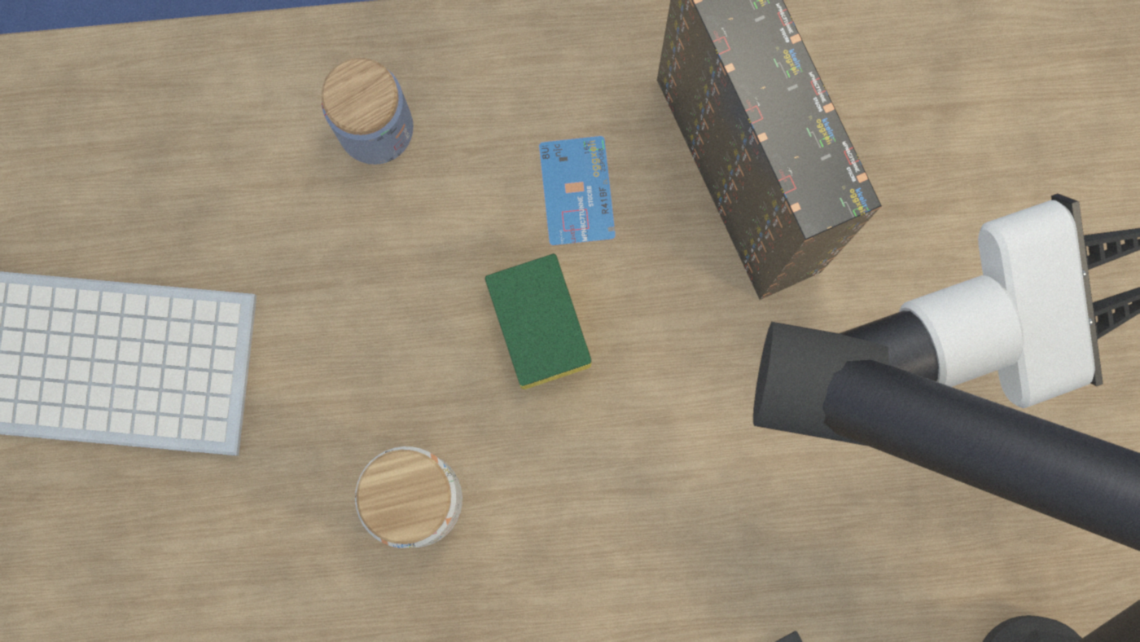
[request] So how far away from us is the box seen at 764,137 in this picture? [centimeters] Leave out the unit.
[reply] 113
[request] closest to cam between point 739,162 and the card seen at 576,191?
[reply] point 739,162
[request] what is distance between the card seen at 576,191 and point 845,447
[centimeters] Leave out the unit.
[reply] 30
[request] How far are the sponge seen at 538,321 and the jar seen at 367,111 from each other? [centimeters] Leave out the unit.
[reply] 21
[request] I'd like to know the distance between the box seen at 764,137 and point 739,162. [centimeters] Leave out the unit.
[reply] 10
[request] In this photo, does the jar seen at 367,111 lie less than 59 centimetres from the point the shot was taken from? Yes or no?
[reply] No
